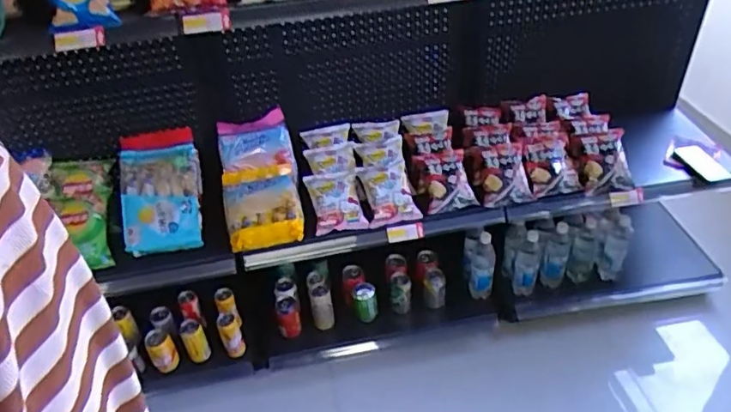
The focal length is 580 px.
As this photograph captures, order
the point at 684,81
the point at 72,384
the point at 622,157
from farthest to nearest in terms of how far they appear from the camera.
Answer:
the point at 684,81 → the point at 622,157 → the point at 72,384

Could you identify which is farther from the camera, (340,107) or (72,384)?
(340,107)

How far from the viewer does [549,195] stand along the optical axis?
56.67 inches

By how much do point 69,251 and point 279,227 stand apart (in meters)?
1.157

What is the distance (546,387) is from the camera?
1.504 meters

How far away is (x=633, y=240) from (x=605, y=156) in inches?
14.29

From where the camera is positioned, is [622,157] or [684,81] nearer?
[622,157]

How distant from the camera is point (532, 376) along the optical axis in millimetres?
1528

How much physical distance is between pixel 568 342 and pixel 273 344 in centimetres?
78.2

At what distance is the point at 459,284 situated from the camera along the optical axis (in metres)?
1.643

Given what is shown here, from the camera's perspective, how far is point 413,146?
150.8 centimetres

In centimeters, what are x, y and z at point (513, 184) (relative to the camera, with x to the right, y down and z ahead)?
(36.6, -5.2, 144.3)

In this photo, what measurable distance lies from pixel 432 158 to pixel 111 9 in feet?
2.573

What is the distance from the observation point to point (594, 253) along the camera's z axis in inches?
62.24

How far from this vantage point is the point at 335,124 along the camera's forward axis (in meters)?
1.556

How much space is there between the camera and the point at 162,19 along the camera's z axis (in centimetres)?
114.5

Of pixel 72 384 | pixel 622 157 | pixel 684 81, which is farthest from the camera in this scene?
pixel 684 81

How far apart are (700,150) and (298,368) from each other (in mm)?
1191

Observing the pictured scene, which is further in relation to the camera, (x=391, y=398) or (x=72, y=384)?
(x=391, y=398)

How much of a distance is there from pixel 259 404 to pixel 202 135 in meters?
0.729

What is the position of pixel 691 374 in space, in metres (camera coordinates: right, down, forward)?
(1.038, 0.536, 1.856)

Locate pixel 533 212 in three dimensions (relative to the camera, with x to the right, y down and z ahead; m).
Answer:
(0.415, 0.016, 1.443)

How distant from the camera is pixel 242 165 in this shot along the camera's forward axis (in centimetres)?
150.0
